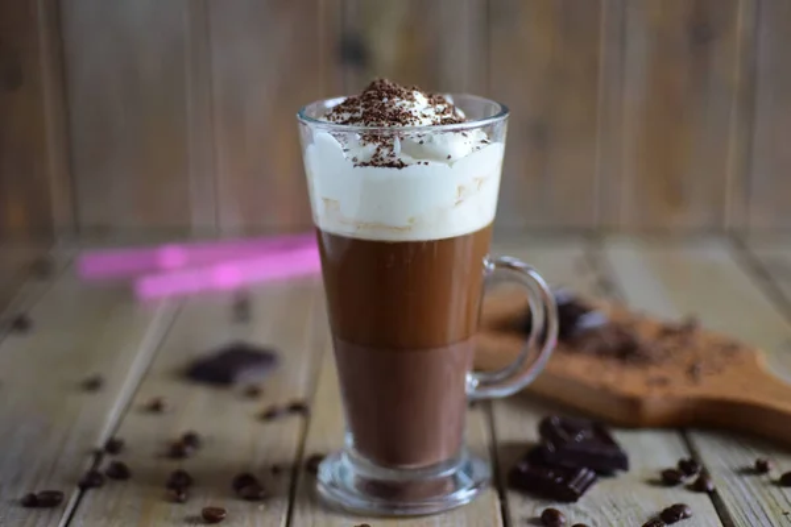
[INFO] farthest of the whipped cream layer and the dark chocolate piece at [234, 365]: dark chocolate piece
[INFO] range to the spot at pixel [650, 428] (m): 0.711
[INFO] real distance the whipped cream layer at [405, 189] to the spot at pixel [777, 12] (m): 0.452
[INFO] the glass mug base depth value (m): 0.650
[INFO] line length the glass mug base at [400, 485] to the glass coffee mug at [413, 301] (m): 0.074
